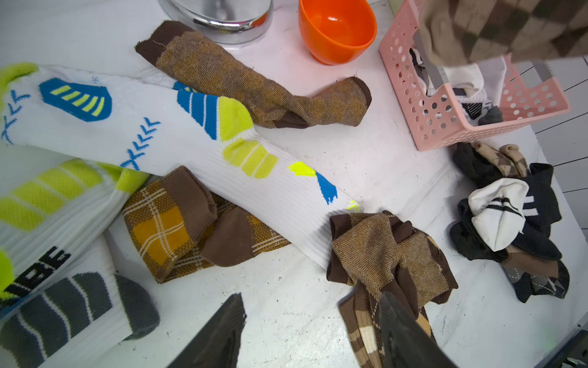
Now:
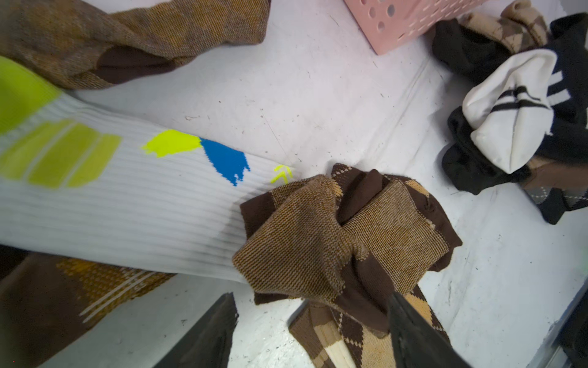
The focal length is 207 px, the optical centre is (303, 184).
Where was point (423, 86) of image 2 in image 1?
[443, 178]
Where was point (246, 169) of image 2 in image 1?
[335, 197]
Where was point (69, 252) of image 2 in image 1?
[253, 211]
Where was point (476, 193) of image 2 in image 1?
[470, 259]
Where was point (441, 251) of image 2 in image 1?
[443, 288]
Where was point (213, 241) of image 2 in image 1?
[312, 232]
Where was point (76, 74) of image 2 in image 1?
[268, 120]
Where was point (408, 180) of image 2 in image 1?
[427, 235]
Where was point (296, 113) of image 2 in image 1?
[365, 172]
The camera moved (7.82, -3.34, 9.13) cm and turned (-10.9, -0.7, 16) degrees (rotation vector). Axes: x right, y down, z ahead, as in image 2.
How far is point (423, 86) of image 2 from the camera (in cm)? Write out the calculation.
Match in image 1: (443, 178)
Lens distortion: small
With the camera's turn undone = (443, 178) rotated by (10.9, 0.7, -16) degrees = (440, 97)
Disparity in x = 440 − 423 = 17 px
Pixels from centre = 440 − 303 = 137 px
Depth = (focal length × move right − pixels from centre × move ahead) / disparity = (207 × 7.82 − 137 × 9.13) / 17 = (1618.74 − 1250.81) / 17 = 367.93 / 17 = 21.6 cm
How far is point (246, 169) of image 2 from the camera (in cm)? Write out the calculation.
Match in image 1: (335, 197)
Lens distortion: small
With the camera's turn undone = (335, 197) rotated by (10.9, 0.7, -16) degrees = (335, 148)
Disparity in x = 335 − 246 = 89 px
Pixels from centre = 335 − 303 = 32 px
Depth = (focal length × move right − pixels from centre × move ahead) / disparity = (207 × 7.82 − 32 × 9.13) / 89 = (1618.74 − 292.16) / 89 = 1326.58 / 89 = 14.9 cm
